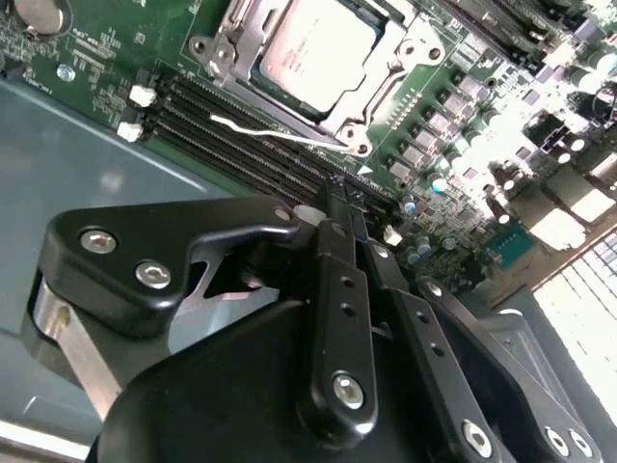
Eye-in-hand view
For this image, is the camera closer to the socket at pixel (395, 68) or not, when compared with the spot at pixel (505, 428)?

No

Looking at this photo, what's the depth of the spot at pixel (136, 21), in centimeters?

Looks like 17.3 cm.

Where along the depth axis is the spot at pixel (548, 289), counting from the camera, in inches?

It's about 7.9 in away.

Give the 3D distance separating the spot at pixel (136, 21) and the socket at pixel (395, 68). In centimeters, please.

12.1 cm

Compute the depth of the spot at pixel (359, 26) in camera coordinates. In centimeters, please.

Somewhere near 16.4 cm.

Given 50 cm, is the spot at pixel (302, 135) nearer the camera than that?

Yes

